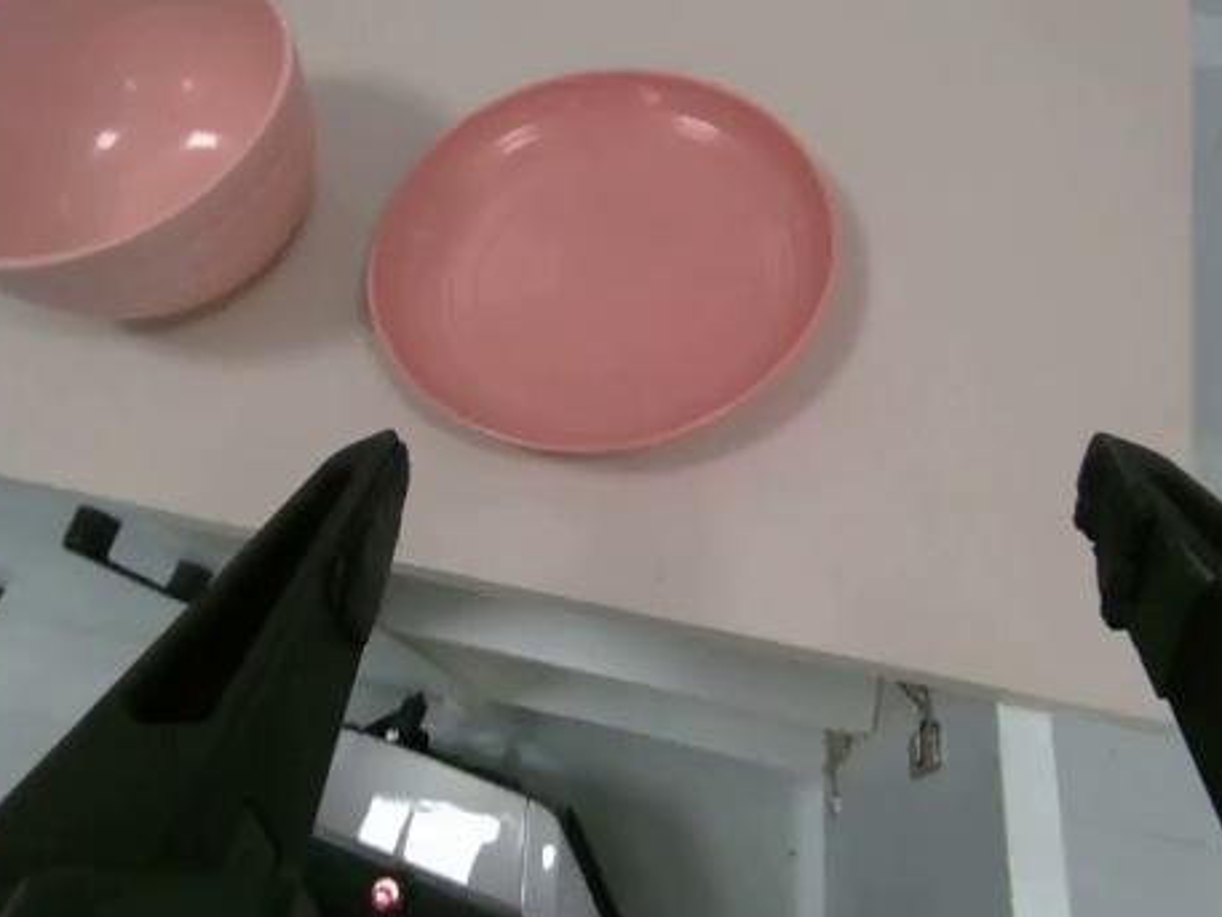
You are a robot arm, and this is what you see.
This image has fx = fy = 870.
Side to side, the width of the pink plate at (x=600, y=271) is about 0.169m.
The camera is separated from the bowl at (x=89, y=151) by 0.345m.
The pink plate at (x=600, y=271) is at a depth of 0.336m.
